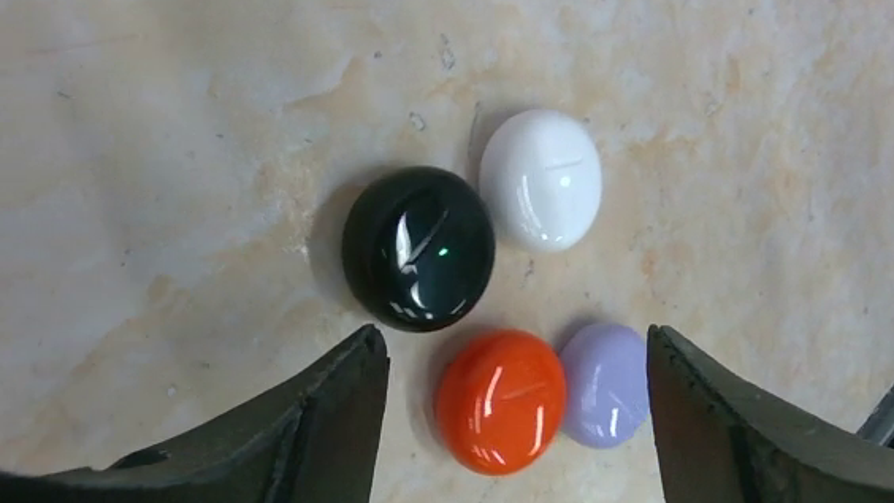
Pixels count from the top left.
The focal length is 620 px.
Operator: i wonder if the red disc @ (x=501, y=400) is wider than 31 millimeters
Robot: yes
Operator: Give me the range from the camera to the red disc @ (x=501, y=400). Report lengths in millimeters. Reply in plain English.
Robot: Looking through the camera, the red disc @ (x=501, y=400) is about 196 millimeters away.
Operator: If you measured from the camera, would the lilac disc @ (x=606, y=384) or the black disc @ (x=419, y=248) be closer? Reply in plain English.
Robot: Of the lilac disc @ (x=606, y=384) and the black disc @ (x=419, y=248), the shallower in depth is the black disc.
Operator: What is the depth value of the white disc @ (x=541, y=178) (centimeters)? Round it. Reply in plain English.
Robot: The range from the camera to the white disc @ (x=541, y=178) is 20 centimeters.
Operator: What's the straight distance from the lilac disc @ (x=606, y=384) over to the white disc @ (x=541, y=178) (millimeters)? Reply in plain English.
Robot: Measured in 3D, the distance from the lilac disc @ (x=606, y=384) to the white disc @ (x=541, y=178) is 82 millimeters.
